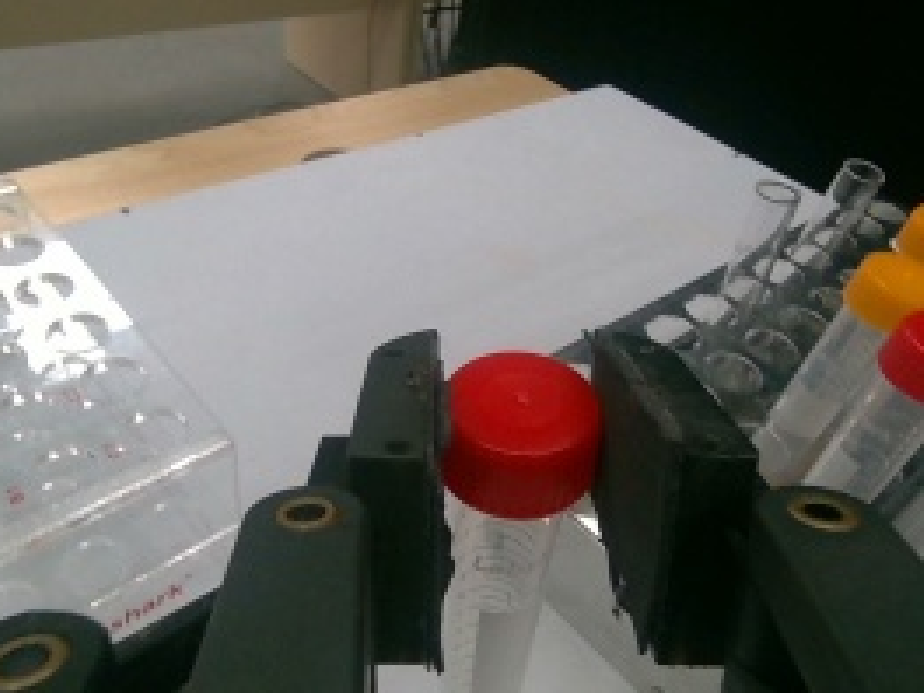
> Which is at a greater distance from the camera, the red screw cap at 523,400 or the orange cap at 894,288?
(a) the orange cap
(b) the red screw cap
a
